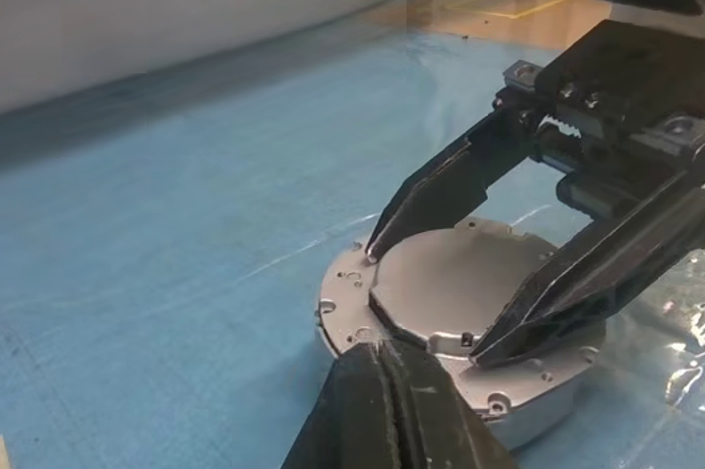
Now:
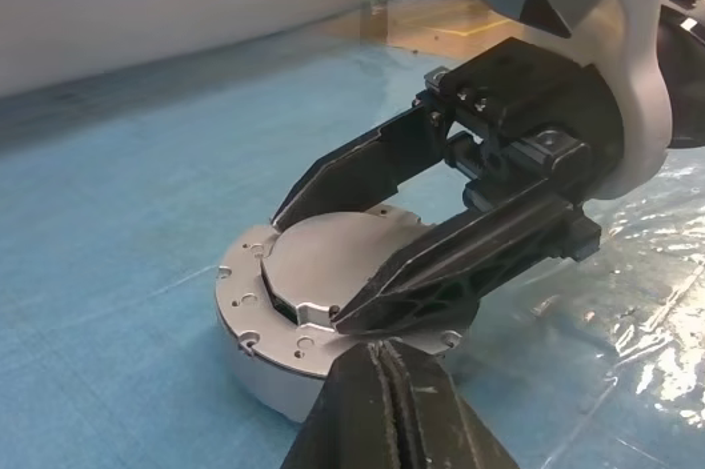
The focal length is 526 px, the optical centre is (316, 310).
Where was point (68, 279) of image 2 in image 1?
[145, 271]
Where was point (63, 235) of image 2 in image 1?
[135, 228]
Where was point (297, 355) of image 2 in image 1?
hidden
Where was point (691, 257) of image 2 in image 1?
out of view
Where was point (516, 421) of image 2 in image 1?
[599, 411]
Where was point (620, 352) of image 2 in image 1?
[703, 342]
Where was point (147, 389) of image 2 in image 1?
[231, 377]
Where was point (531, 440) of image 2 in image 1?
[615, 429]
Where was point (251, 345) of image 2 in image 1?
moved
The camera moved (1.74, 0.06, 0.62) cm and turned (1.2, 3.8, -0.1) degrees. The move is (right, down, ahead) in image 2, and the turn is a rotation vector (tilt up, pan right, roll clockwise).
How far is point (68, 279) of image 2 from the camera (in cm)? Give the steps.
Same point in image 1: (145, 271)
Lens distortion: small
Without the rotation = (145, 271) rotated by (-1.2, -3.8, 0.1) degrees = (106, 281)
Parallax in x = 106 - 68 = 38 px
Pixels from centre = 106 - 316 = -210 px
Depth = (focal length * move right - pixels from centre * move ahead) / parallax = (526 * 1.74 - (-210) * 0.62) / 38 = (915.24 - (-130.2)) / 38 = 1045.44 / 38 = 27.5 cm
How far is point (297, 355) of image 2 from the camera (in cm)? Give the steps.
Same point in image 1: hidden, so can't triangulate
Estimated depth: about 16.1 cm
